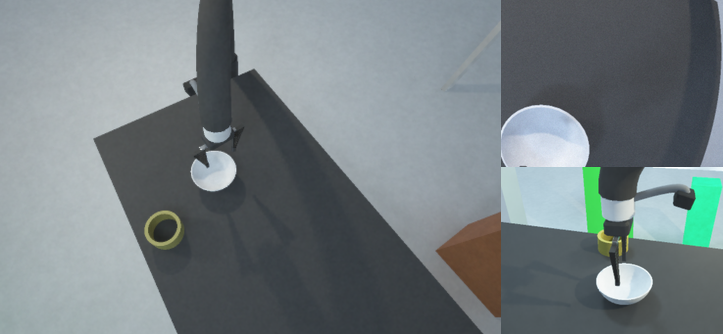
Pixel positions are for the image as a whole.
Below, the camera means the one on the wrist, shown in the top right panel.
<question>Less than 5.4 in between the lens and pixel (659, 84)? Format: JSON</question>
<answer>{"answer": false}</answer>
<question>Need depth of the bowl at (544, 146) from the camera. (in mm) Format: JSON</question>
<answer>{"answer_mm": 238}</answer>
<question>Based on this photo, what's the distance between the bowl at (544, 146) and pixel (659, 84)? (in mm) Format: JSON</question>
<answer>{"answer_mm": 221}</answer>
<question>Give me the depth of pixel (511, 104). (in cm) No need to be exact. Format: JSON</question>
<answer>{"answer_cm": 23}</answer>
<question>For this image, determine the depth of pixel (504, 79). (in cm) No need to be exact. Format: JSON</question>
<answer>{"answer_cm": 22}</answer>
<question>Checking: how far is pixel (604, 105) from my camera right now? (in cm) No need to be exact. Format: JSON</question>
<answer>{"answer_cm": 26}</answer>
